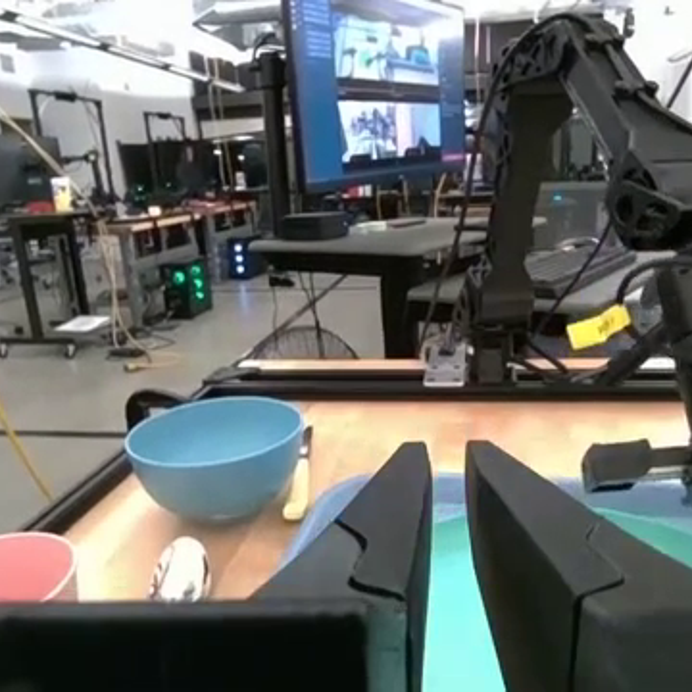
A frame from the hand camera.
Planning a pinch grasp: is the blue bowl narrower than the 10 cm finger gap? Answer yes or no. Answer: no
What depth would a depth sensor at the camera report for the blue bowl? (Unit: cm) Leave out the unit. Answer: 47.8
